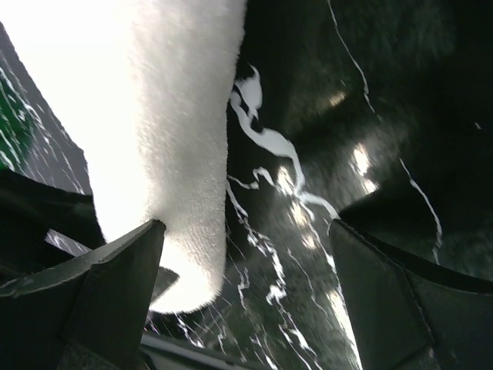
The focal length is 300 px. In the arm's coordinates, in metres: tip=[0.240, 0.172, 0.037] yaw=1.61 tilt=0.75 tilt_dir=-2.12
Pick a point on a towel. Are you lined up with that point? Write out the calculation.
Towel: at (134, 75)
Where the gripper would land, going straight down: (276, 204)
Gap right in the image ≈ -0.036 m
Gap up in the image ≈ 0.071 m
Image right, in the arm's axes = (cos(yaw), sin(yaw)) = (cos(1.61), sin(1.61)) = (-0.039, 0.999)
Image up, in the arm's axes = (-sin(yaw), cos(yaw)) = (-0.999, -0.039)
Move = gap right × image right + gap up × image up = -0.036 × (-0.039, 0.999) + 0.071 × (-0.999, -0.039) = (-0.070, -0.039) m
New position = tip + move = (0.240, 0.172) + (-0.070, -0.039) = (0.170, 0.133) m
Distance to move = √((-0.070)² + (-0.039)²) = 0.080 m
Lined up (within 0.02 m)? 0.080 ≥ 0.02, so no
